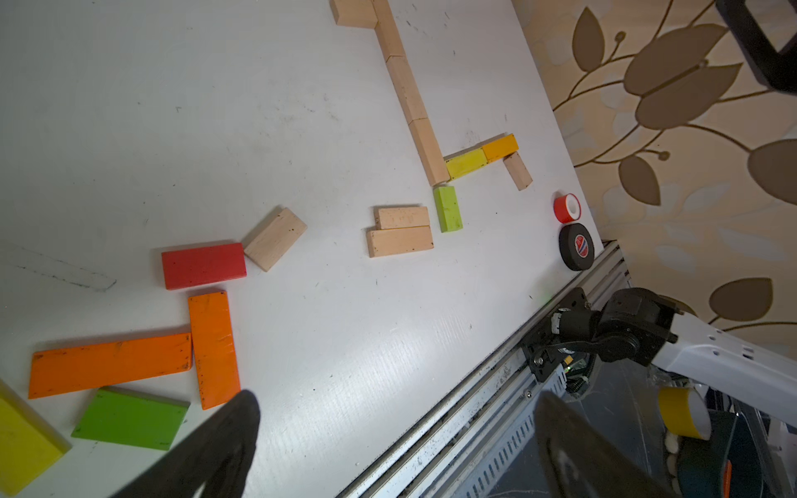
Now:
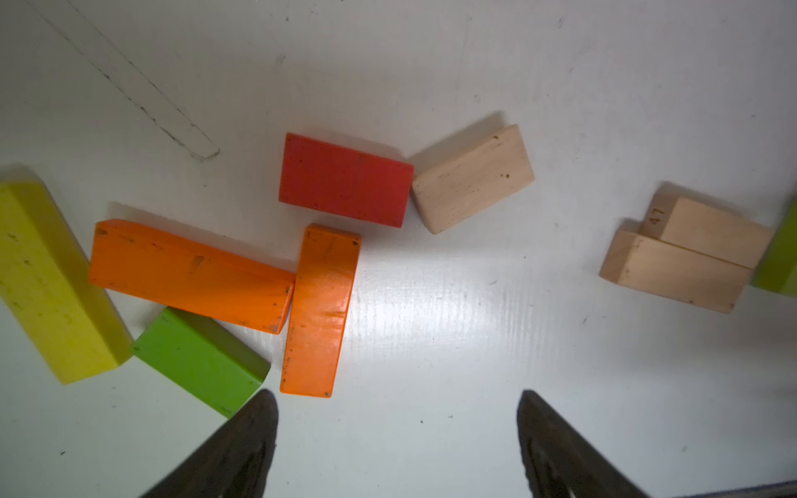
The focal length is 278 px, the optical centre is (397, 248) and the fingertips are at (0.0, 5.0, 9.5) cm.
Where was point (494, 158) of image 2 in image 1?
[282, 224]
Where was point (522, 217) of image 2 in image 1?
[314, 245]
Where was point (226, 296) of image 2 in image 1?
[144, 360]
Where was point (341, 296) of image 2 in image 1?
[225, 326]
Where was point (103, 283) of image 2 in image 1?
[42, 393]
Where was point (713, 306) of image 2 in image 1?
[424, 248]
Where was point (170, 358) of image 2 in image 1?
[108, 424]
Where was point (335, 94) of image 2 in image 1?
[183, 226]
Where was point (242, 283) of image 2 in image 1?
[153, 347]
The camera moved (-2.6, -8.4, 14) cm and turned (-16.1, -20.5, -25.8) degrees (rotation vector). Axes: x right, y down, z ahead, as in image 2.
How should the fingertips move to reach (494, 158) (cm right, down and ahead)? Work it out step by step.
Match in image 1: (282, 224)
Lens distortion: small
Corrected for the turn = (282, 224) rotated by (16.1, 20.5, 25.8) degrees = (419, 120)
Parallax in x = 419 − 494 = -75 px
Pixels from centre = 419 − 397 = 22 px
Depth = (focal length × move right − pixels from centre × move ahead) / parallax = (278 × (-2.6) − 22 × 14) / (-75) = (-722.8 − 308) / (-75) = -1030.8 / (-75) = 13.7 cm
Right of the camera ≈ 4.8 cm
Down from the camera ≈ -4.2 cm
Offset = (right, down, depth) − fingertips = (4.8, -4.2, 13.7) − (0.0, 5.0, 9.5) = (4.8, -9.2, 4.2) cm
Is that point where the fingertips would close? no
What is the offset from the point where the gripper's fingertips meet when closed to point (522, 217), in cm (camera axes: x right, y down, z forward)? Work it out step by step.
Match in image 1: (314, 245)
Lens distortion: small
Corrected for the turn = (314, 245) rotated by (16.1, 20.5, 25.8) degrees = (439, 153)
Parallax in x = 439 − 522 = -83 px
Pixels from centre = 439 − 397 = 42 px
Depth = (focal length × move right − pixels from centre × move ahead) / parallax = (278 × (-2.6) − 42 × 14) / (-83) = (-722.8 − 588) / (-83) = -1310.8 / (-83) = 15.8 cm
Right of the camera = (x − centre x) × depth / focal length = (522 − 397) × 15.8 / 278 = 7.1 cm
Down from the camera = (y − centre y) × depth / focal length = (217 − 248) × 15.8 / 278 = -1.8 cm
Offset = (right, down, depth) − fingertips = (7.1, -1.8, 15.8) − (0.0, 5.0, 9.5) = (7.1, -6.8, 6.3) cm
Is that point where the fingertips would close? no
